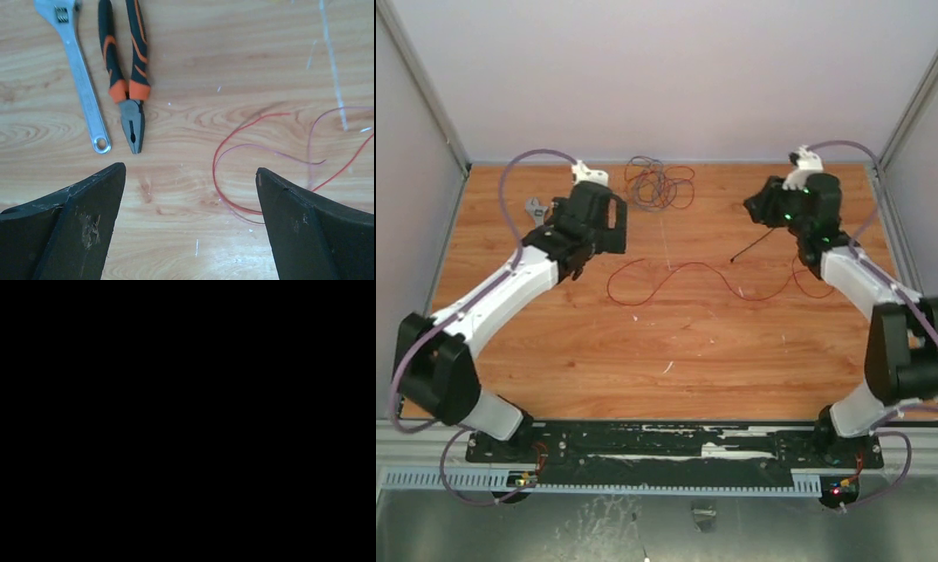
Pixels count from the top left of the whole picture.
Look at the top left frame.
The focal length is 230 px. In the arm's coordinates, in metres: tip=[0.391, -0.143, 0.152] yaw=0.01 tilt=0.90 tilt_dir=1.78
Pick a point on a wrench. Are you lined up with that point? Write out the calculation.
Wrench: at (80, 87)
Where the gripper would land if lowered vertically: (216, 157)
Gap right in the picture: about -0.182 m
Gap up in the picture: about 0.089 m
Picture right, in the arm's axes = (cos(yaw), sin(yaw)) = (cos(0.01), sin(0.01)) = (1.000, 0.010)
Picture up, in the arm's axes = (-sin(yaw), cos(yaw)) = (-0.010, 1.000)
Move = gap right * picture right + gap up * picture up = -0.182 * (1.000, 0.010) + 0.089 * (-0.010, 1.000) = (-0.183, 0.087) m
New position = tip + move = (0.391, -0.143) + (-0.183, 0.087) = (0.208, -0.056) m
Length of the move = sqrt((-0.183)^2 + 0.087^2) = 0.203 m
Lined up (within 0.02 m)? 0.203 >= 0.02, so no
